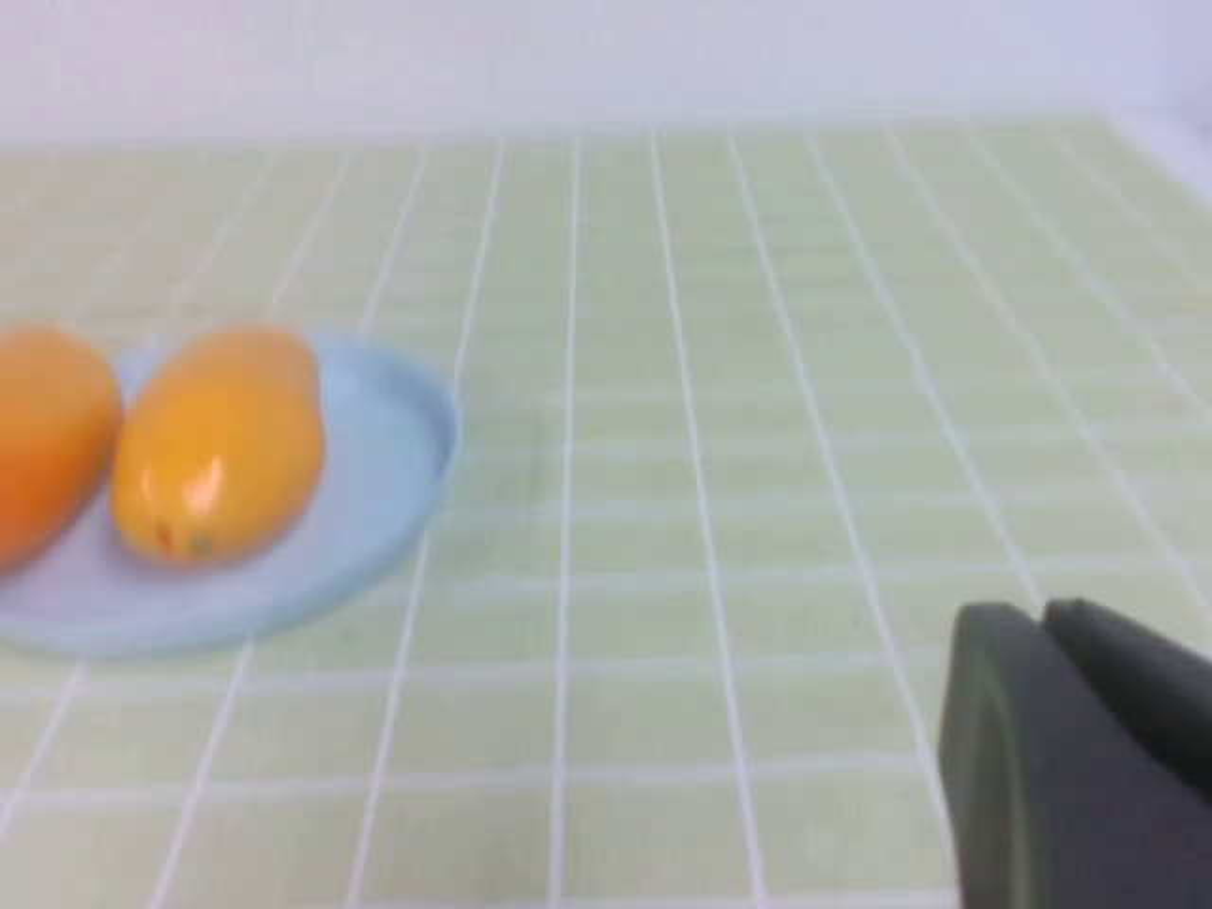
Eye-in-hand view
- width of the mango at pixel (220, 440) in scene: 70 mm.
